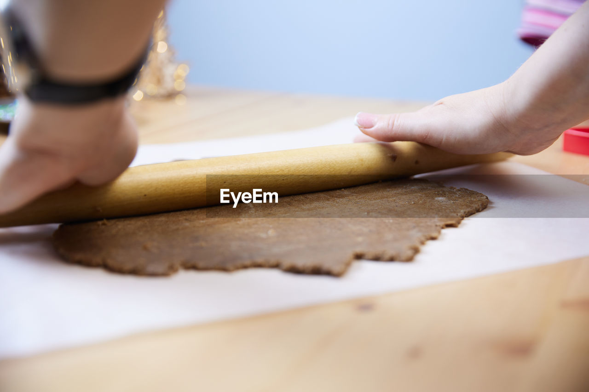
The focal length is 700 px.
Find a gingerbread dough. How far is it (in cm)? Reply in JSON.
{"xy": [280, 232], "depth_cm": 47.0}
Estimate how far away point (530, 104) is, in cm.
50.3
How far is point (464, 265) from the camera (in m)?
0.439
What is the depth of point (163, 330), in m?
0.388
